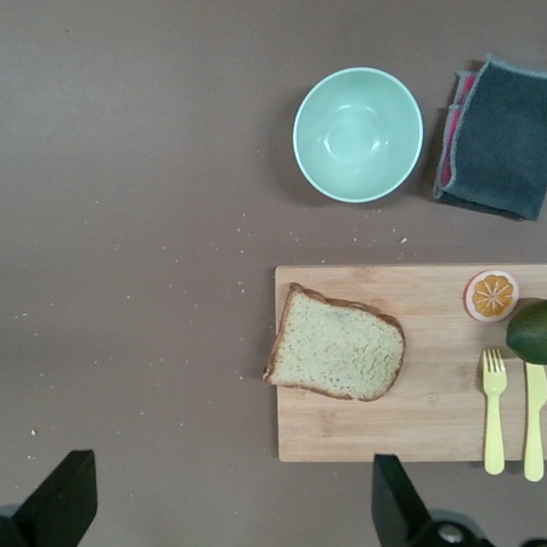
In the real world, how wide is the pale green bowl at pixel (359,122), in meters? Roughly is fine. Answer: 0.12 m
